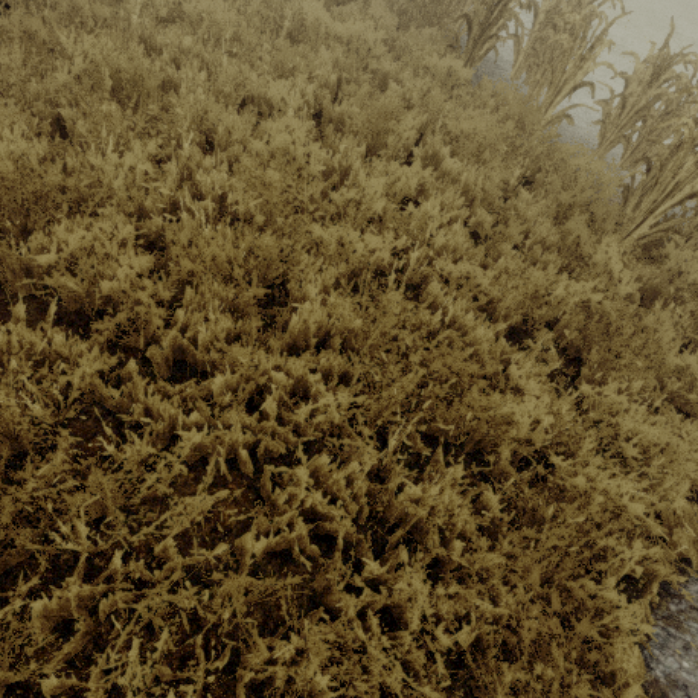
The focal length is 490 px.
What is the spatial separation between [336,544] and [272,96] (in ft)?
15.1

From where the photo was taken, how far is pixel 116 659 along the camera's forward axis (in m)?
2.25

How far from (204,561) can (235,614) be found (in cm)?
31

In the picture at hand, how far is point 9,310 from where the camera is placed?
3.26 meters

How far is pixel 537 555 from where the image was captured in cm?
278

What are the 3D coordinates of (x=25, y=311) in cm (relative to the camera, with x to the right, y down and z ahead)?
(-215, -26, 328)

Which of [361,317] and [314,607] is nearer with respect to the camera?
[314,607]

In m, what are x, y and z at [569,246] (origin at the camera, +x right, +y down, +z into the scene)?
(2.30, -1.08, 4.98)

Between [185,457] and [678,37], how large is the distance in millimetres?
19359

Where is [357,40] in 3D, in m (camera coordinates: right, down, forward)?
(0.12, -4.33, 6.58)

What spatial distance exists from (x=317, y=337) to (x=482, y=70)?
6742mm

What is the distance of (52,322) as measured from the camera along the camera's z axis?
3.29m

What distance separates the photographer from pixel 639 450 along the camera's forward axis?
354 centimetres

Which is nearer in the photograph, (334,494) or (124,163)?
(334,494)

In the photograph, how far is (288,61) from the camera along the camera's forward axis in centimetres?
528

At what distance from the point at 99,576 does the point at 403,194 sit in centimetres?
376

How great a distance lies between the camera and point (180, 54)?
5163 millimetres

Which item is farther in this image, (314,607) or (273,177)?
(273,177)

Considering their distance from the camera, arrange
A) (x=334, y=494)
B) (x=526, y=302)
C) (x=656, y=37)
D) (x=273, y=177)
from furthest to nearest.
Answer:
(x=656, y=37), (x=526, y=302), (x=273, y=177), (x=334, y=494)

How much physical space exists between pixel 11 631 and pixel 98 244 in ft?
6.72

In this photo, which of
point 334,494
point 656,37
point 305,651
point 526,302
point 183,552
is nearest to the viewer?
point 305,651

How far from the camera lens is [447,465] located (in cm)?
350

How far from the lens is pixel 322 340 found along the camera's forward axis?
3724 mm
